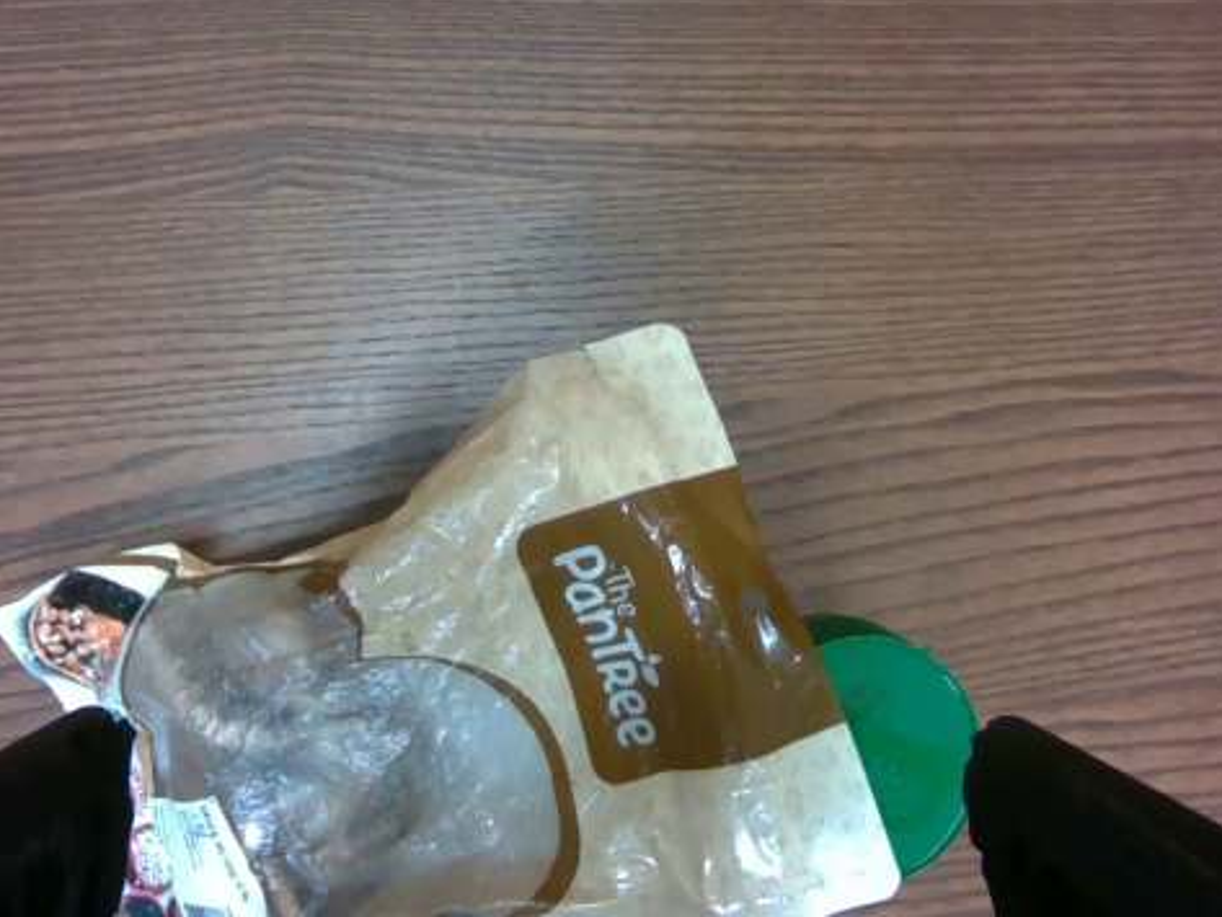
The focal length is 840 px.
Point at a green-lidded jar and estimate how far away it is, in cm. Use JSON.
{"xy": [905, 706], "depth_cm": 21.0}
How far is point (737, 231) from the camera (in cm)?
28.7
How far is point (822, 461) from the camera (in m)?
0.292
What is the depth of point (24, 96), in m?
0.259
